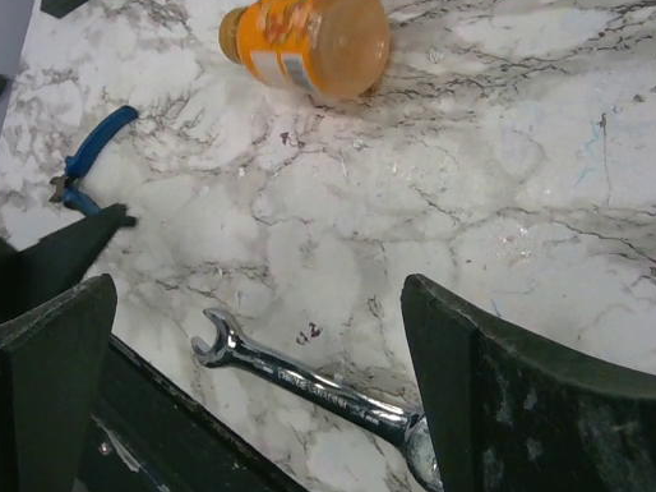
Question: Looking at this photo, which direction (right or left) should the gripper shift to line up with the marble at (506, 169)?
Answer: right

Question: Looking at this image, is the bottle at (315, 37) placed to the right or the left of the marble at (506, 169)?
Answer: left

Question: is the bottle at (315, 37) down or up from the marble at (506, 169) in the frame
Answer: up

